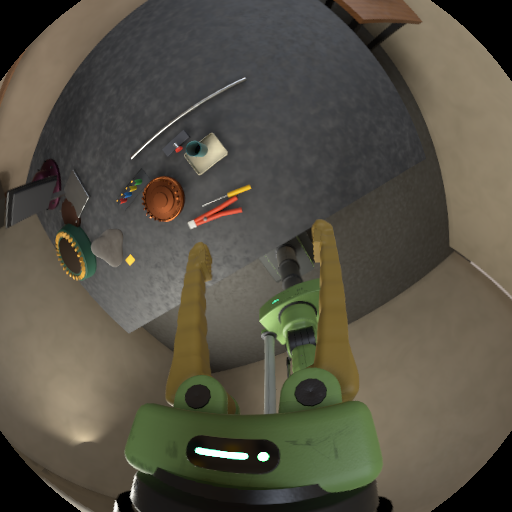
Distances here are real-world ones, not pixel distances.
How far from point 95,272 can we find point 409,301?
3.545 meters

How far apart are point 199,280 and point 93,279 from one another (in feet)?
5.426

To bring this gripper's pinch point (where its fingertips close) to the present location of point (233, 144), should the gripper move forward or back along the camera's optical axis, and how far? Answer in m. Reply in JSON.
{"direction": "forward", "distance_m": 0.556}

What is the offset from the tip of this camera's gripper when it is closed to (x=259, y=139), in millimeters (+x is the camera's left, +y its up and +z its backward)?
(-12, 503, -544)

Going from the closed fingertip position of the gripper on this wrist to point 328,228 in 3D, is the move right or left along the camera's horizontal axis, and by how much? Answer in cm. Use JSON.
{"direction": "right", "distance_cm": 5.6}

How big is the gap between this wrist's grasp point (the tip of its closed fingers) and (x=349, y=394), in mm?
146

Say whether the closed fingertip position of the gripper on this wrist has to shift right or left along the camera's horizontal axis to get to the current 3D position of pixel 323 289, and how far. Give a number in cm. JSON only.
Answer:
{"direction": "right", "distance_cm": 2.8}

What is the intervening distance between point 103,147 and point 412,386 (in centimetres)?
327.3

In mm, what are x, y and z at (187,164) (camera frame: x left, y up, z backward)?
(324, 433, -770)

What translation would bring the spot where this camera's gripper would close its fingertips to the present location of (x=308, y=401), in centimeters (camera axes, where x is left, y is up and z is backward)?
(-1.0, -5.3, 13.4)

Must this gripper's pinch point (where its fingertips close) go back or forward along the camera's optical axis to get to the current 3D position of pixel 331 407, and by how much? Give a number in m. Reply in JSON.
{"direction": "back", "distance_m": 0.145}

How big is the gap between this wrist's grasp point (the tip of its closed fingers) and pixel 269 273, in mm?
1841

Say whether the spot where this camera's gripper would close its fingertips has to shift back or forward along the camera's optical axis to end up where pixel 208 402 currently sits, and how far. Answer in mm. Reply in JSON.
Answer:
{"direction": "back", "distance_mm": 129}

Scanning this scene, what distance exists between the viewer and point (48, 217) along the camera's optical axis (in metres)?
0.864

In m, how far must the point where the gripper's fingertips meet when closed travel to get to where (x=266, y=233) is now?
0.759

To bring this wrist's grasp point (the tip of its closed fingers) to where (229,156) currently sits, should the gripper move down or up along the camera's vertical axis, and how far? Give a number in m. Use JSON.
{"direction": "up", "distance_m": 0.436}

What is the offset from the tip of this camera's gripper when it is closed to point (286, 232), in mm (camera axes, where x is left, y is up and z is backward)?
(-148, 104, -745)

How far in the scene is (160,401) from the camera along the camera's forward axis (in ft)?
6.548

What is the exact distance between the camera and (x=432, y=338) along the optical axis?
1.335 meters

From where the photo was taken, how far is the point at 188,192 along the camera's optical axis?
83.3 cm
